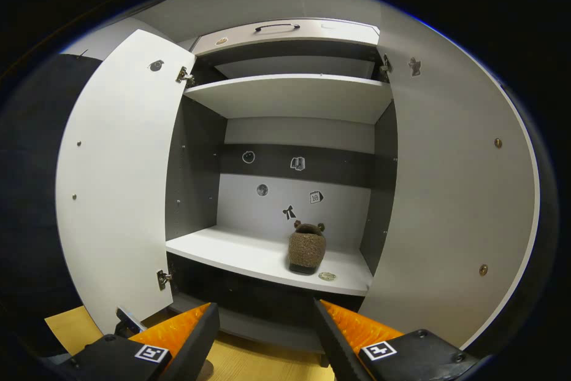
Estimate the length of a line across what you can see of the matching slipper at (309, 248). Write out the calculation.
Actual size: about 7.8 cm
Endpoints: (288, 245), (325, 251)
Size in the image = sqrt((325 - 288)^2 + (251 - 245)^2) = 37 px
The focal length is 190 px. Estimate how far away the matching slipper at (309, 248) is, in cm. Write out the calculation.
Distance = focal length * actual size / size in the image = 190 * 7.8 / 37 = 40.1 cm
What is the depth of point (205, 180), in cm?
57.8
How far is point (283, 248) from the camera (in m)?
0.511
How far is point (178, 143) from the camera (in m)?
0.423
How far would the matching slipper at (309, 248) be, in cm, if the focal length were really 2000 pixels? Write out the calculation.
Distance = focal length * actual size / size in the image = 2000 * 7.8 / 37 = 421.6 cm
